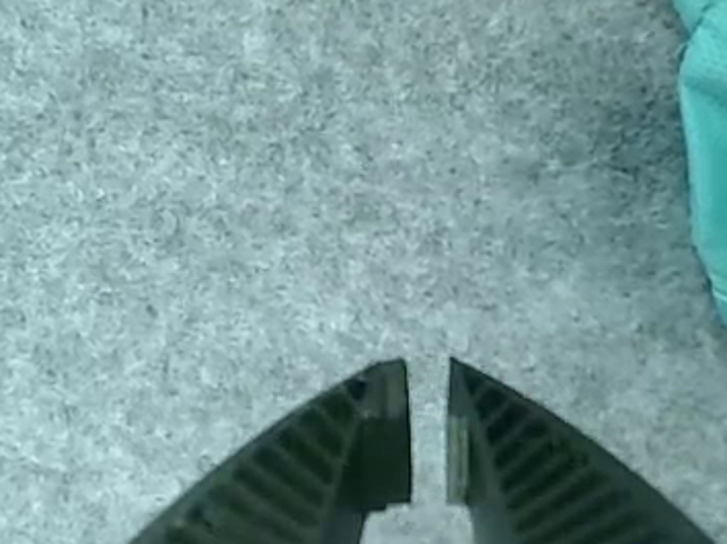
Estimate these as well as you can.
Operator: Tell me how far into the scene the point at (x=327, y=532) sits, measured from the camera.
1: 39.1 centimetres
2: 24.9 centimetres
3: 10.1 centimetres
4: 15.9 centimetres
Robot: 3
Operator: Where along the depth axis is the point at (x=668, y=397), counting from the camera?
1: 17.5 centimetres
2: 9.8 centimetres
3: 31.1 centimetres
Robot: 1
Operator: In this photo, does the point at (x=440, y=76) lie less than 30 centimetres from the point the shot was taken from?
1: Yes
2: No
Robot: 1
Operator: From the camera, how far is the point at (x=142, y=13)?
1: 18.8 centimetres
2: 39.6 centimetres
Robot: 1
